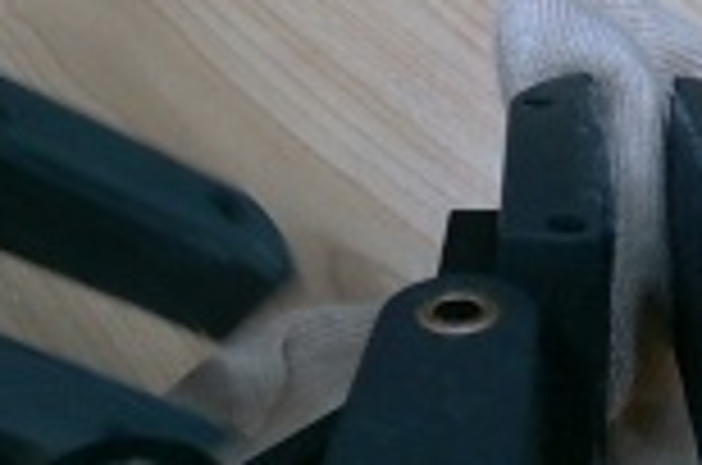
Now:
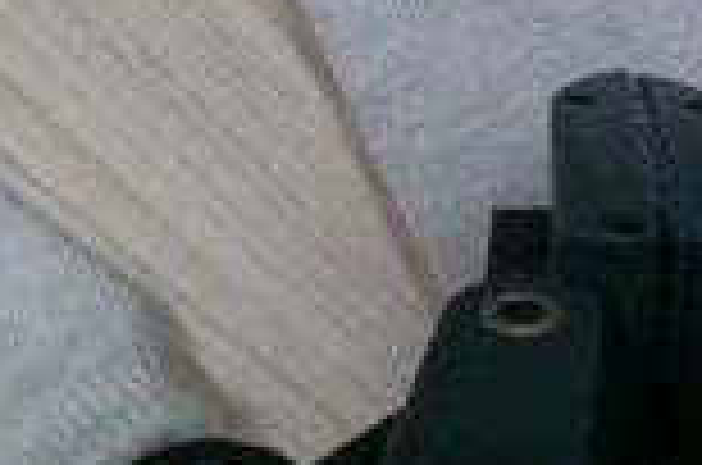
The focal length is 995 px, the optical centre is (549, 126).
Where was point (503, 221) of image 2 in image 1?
on the gripper
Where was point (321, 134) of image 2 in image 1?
out of view
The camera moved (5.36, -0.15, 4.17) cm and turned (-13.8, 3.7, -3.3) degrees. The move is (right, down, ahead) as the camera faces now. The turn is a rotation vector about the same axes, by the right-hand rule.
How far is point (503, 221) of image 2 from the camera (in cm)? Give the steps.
Match in image 1: it moves with the camera, so can't triangulate
Depth: about 8.6 cm
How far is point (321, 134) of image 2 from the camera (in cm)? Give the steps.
Match in image 1: out of view, so can't triangulate
Depth: about 11.6 cm
